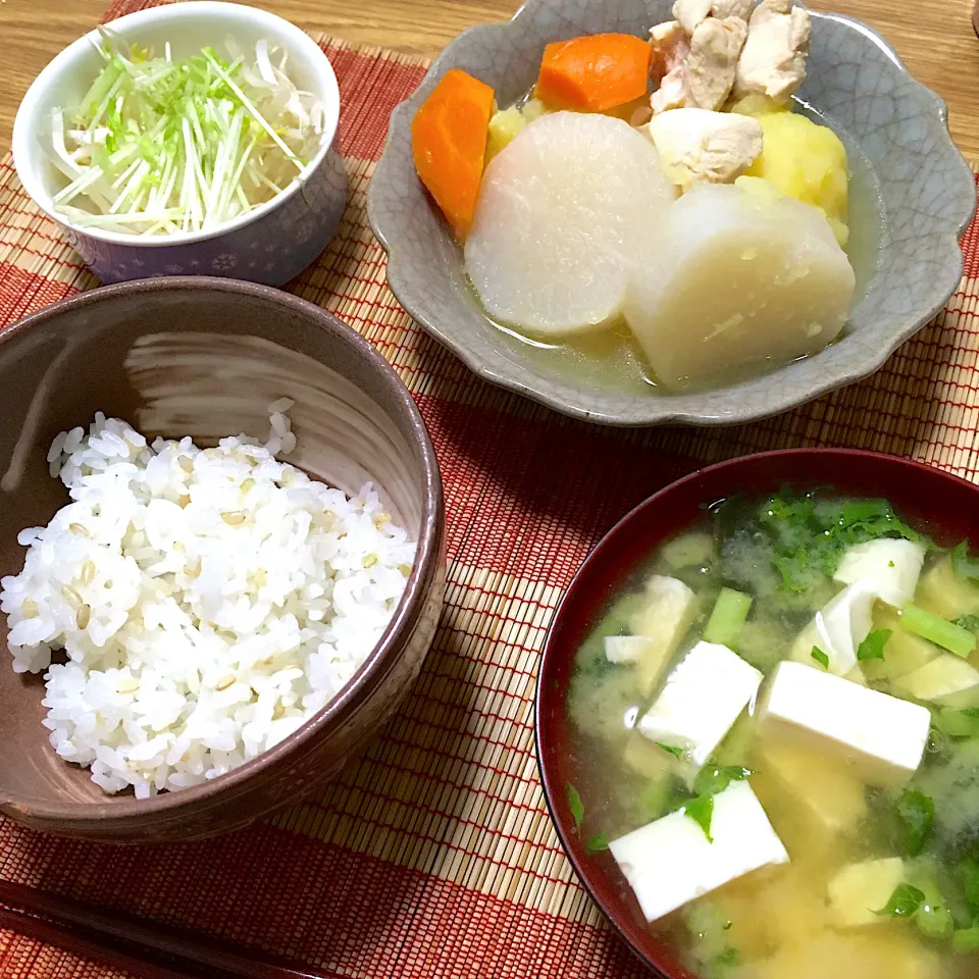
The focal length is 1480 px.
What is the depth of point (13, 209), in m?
0.45
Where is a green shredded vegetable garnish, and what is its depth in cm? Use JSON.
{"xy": [181, 140], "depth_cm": 42.8}
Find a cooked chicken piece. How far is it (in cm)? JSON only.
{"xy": [705, 145], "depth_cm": 39.7}
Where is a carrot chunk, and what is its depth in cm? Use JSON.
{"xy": [454, 144], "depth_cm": 40.4}
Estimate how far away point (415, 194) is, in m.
0.41
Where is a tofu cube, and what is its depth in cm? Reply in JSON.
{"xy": [692, 858], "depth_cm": 32.7}
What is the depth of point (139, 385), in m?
0.38
